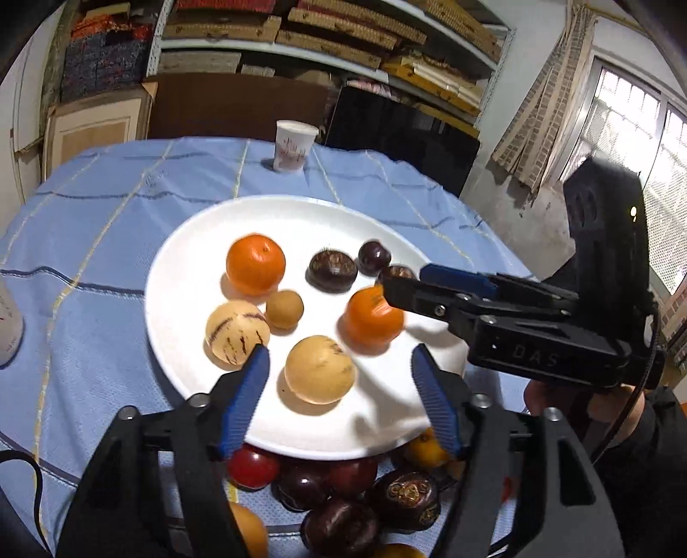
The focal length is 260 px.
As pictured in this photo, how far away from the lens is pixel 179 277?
0.169 m

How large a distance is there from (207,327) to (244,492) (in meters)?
0.101

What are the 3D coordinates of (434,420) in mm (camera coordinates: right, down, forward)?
(35, 50, 83)

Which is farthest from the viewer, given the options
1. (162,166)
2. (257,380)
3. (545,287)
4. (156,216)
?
(162,166)

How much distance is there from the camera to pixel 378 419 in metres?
0.153

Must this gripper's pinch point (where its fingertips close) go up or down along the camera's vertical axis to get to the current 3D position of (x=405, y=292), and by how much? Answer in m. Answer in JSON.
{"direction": "up", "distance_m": 0.029}

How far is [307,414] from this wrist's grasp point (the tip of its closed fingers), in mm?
51

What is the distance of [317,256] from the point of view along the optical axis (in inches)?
9.02

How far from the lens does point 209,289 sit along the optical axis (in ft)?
0.619

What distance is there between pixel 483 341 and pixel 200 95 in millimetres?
1304

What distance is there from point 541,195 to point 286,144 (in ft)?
4.839

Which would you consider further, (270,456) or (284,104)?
(284,104)

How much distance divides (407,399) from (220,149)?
1.649 ft

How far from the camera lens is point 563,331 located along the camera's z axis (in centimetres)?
8.3

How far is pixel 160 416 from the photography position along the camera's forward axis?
0.065 metres

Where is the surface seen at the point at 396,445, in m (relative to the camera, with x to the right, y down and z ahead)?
(0.031, 0.087, 0.120)

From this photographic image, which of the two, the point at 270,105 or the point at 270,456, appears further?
the point at 270,105

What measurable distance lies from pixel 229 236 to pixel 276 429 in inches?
6.85

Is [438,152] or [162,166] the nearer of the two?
[162,166]

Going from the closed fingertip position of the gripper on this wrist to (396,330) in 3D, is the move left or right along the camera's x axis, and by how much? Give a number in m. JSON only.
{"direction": "right", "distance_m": 0.041}

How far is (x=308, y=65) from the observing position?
963 mm

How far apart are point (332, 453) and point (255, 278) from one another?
12.4cm

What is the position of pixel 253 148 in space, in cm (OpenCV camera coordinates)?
(-17.5, -27.3, 46.5)

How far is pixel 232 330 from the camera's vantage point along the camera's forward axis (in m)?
0.139

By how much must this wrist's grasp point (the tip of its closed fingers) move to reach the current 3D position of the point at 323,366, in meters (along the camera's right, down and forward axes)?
(-0.008, 0.008, 0.001)

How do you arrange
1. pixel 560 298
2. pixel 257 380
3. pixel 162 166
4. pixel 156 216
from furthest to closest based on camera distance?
pixel 162 166
pixel 156 216
pixel 560 298
pixel 257 380

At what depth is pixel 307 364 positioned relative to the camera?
13.2 centimetres
